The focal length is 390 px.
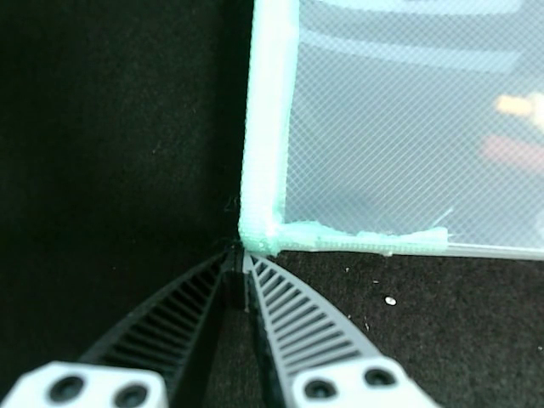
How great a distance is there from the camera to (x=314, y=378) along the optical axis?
0.074 meters

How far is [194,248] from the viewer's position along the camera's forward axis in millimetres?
142

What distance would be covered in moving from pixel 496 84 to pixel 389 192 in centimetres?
6.0

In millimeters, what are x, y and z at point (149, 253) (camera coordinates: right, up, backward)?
(-42, -20, -142)

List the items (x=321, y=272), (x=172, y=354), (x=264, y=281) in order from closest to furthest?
(x=172, y=354)
(x=264, y=281)
(x=321, y=272)

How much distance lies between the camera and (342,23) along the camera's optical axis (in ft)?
0.473

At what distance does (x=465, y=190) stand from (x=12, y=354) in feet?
0.581

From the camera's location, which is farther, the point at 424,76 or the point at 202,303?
the point at 424,76

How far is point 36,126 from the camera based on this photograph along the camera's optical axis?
0.143 m

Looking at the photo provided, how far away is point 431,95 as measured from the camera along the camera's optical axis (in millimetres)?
143

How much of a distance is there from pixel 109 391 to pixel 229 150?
9.1cm

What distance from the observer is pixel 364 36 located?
14.5 centimetres

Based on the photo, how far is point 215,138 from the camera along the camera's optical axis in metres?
0.142

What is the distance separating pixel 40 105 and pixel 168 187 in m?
0.056

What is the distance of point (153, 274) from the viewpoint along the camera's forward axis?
14.2 cm

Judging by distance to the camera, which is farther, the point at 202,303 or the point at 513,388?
the point at 513,388

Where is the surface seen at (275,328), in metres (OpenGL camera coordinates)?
(0.003, -0.030, -0.090)

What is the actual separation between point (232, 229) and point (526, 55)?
13.0 centimetres

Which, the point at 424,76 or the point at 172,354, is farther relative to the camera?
the point at 424,76

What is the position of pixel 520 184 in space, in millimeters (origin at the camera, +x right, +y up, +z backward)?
(96, 5, -144)

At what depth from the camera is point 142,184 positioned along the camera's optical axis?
142mm

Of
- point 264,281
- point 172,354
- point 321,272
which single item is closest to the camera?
point 172,354
